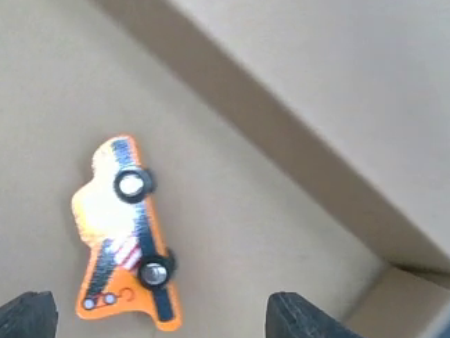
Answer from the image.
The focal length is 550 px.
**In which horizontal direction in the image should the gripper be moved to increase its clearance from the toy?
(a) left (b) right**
b

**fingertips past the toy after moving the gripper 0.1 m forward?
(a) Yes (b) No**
a

